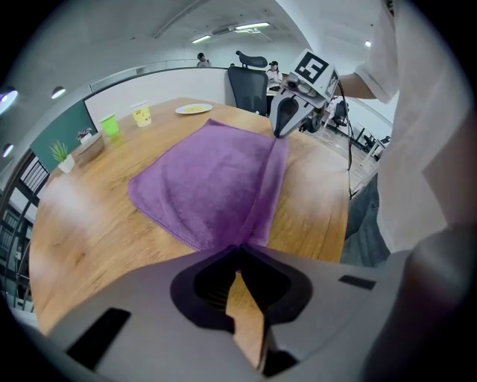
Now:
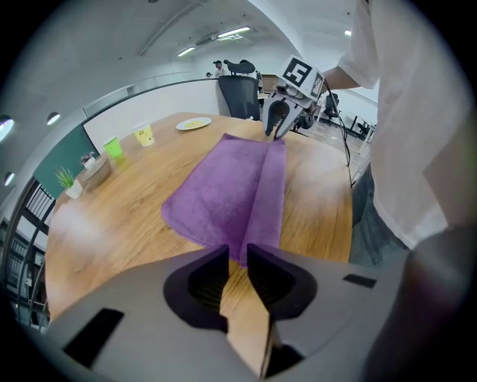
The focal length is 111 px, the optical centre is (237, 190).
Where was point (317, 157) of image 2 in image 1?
[317, 158]
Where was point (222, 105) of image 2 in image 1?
[229, 96]
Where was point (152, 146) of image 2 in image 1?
[148, 127]
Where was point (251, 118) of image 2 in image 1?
[257, 112]
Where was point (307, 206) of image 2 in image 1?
[297, 207]
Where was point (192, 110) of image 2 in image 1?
[197, 97]
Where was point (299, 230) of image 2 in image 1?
[283, 233]
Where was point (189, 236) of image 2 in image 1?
[160, 221]
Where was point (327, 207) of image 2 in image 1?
[319, 212]
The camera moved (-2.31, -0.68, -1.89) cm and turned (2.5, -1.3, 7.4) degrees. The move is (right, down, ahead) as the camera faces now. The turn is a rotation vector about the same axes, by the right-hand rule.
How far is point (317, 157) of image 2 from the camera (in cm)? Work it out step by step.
In image 1: (317, 158)
Lens distortion: too large to triangulate
Estimated depth ≈ 27.4 cm
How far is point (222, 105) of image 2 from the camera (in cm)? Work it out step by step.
In image 1: (229, 96)
Lens distortion: too large to triangulate
Estimated depth ≈ 96.8 cm
